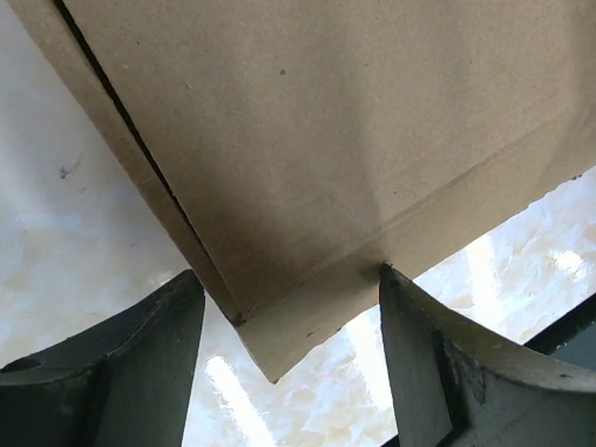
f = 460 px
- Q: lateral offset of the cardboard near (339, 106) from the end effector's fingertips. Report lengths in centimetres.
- 1.1 centimetres to the right, roughly.
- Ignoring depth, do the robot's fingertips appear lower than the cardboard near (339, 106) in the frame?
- Yes.
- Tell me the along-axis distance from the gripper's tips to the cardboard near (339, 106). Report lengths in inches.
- I'd say 0.3 inches.
